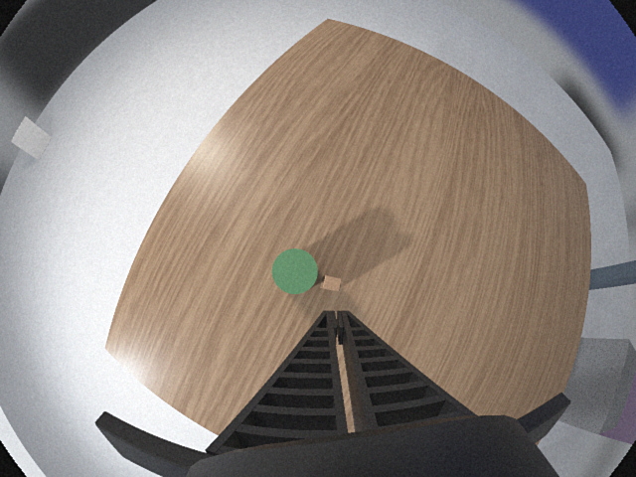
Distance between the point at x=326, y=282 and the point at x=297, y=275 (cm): 3.4
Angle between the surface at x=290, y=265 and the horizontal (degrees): 0
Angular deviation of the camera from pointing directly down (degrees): 13
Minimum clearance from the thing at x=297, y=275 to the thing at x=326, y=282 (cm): 0.9
